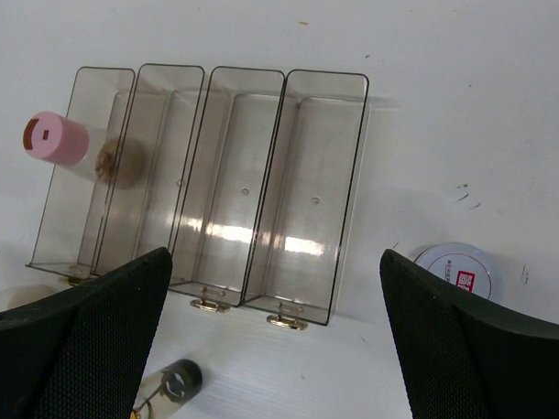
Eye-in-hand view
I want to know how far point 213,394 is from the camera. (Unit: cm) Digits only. 38.0
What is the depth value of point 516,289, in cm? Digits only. 32.1
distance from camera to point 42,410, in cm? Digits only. 7.6
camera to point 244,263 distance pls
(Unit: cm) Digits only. 38.8
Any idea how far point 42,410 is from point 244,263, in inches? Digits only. 12.3
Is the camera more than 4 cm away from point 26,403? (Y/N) Y
